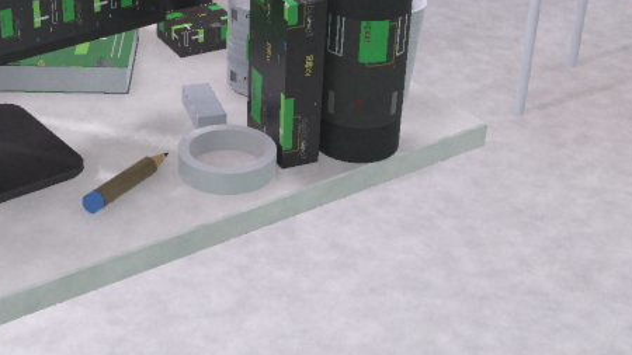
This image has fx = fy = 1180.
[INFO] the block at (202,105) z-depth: 123 cm
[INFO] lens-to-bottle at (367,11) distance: 110 cm
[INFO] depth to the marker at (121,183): 110 cm
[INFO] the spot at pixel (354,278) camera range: 255 cm
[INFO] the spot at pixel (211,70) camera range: 135 cm
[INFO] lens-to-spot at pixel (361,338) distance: 237 cm
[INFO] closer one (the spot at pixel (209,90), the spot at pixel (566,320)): the spot at pixel (209,90)
